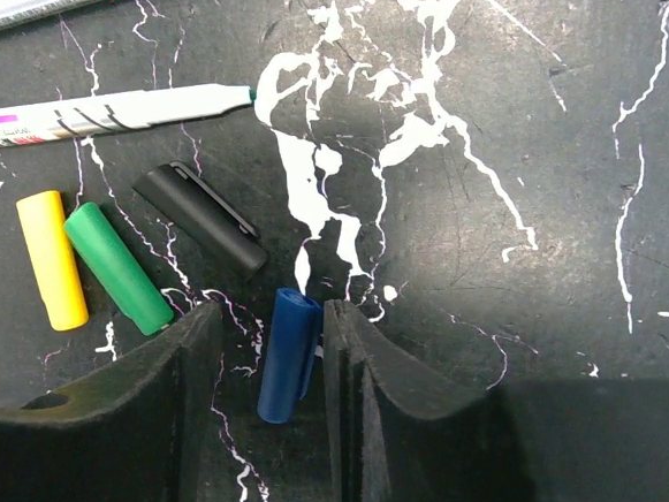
The distance from the camera to the blue pen cap located at (296, 320) is 6 inches.
